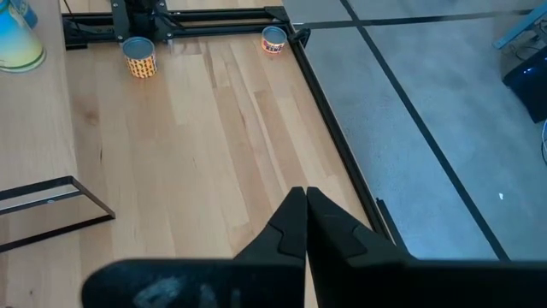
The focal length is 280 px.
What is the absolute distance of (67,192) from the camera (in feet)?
1.12

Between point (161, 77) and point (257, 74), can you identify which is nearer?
point (161, 77)

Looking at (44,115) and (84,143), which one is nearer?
(44,115)

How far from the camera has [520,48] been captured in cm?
260.3

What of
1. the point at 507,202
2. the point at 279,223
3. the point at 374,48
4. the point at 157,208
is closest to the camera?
the point at 279,223

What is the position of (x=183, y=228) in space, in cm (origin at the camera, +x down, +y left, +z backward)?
(14.0, 16.4, -49.7)

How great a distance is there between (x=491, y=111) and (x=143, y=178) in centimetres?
259.0

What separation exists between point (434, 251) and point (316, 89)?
1.33m

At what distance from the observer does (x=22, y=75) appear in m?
0.40

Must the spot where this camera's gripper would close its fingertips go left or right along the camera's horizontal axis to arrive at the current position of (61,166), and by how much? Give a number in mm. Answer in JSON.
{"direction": "left", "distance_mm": 288}

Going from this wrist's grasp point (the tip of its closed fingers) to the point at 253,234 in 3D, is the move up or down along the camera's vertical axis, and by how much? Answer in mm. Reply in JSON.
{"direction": "down", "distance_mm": 138}

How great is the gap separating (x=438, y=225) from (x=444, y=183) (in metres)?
0.30

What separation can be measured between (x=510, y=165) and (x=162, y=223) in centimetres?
238.4

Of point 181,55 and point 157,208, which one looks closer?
point 157,208

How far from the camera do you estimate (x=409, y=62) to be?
87.27 inches

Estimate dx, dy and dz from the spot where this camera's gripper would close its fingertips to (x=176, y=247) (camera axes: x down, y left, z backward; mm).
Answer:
(150, 181, -372)

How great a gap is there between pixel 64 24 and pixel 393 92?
6.389ft

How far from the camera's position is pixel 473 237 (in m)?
1.62

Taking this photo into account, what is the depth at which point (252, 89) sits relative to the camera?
2.204 feet

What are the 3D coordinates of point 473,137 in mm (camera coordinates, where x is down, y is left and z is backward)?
(-98, -1443, -1996)

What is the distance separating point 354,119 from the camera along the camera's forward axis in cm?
181.1

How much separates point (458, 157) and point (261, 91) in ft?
5.80

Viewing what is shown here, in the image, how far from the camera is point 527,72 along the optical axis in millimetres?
2221

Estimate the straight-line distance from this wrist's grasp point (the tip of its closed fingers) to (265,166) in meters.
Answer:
0.48

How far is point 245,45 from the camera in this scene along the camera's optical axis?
731 mm

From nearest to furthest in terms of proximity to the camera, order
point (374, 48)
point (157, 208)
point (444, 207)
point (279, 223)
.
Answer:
point (279, 223) < point (157, 208) < point (444, 207) < point (374, 48)

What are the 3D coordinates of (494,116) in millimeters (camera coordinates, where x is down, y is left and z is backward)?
(-266, -1725, -2151)
